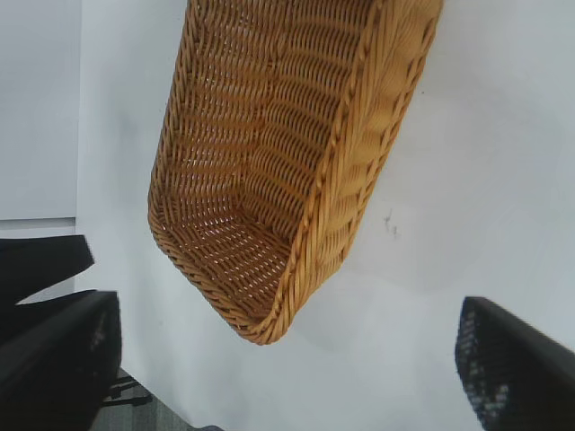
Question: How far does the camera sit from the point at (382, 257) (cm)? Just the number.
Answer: 31.0

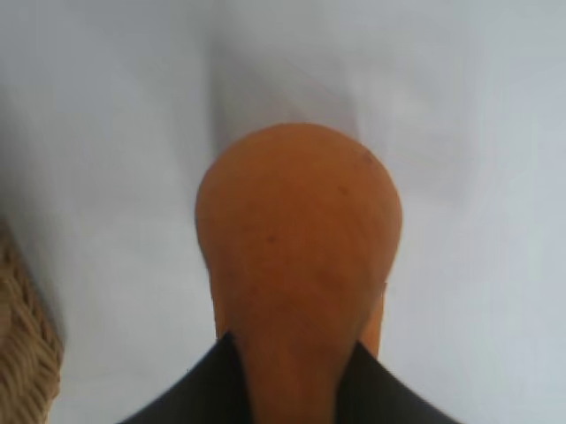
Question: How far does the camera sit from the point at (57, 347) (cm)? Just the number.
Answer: 19.0

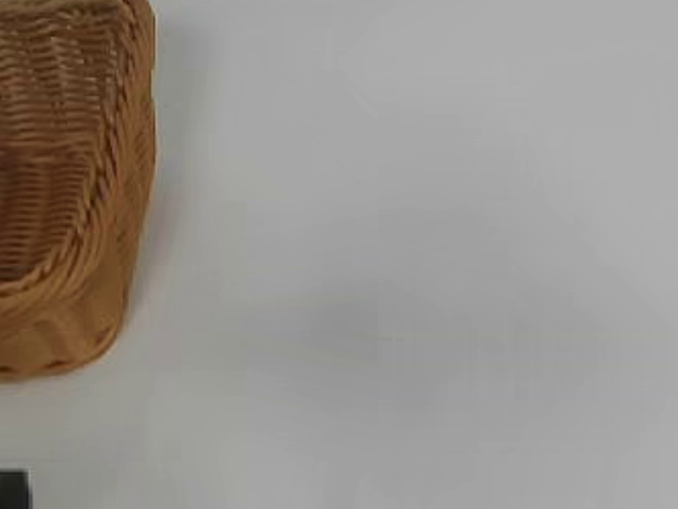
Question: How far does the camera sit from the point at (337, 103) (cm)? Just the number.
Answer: 55.1

